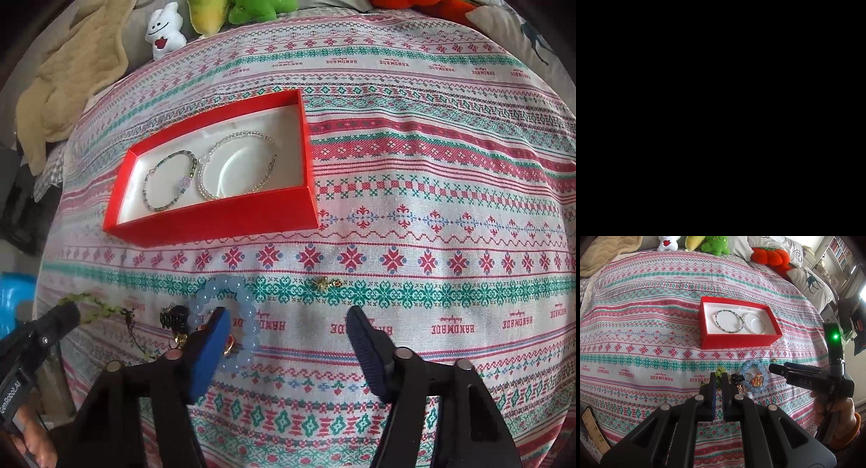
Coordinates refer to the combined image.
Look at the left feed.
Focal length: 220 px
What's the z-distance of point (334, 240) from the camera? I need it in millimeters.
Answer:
154
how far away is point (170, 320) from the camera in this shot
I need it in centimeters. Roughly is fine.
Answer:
16
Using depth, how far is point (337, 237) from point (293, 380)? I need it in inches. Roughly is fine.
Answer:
4
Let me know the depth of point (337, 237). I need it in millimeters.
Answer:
154
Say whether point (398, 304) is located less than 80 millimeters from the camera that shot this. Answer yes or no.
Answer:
No
